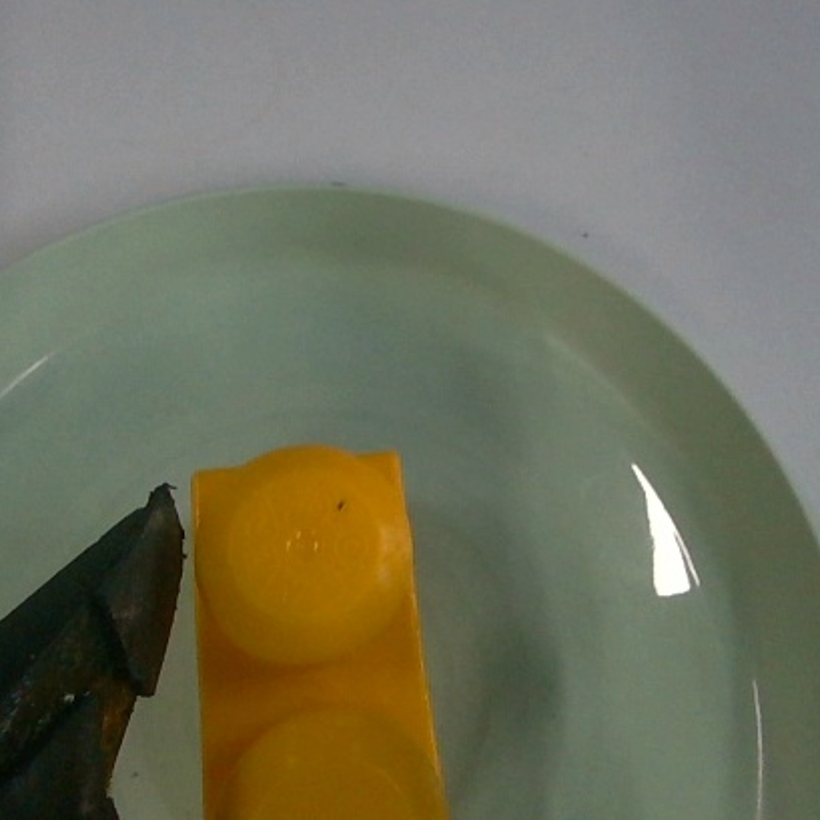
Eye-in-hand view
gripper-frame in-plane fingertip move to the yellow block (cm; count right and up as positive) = -2.3, -0.3
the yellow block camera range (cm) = 9.2
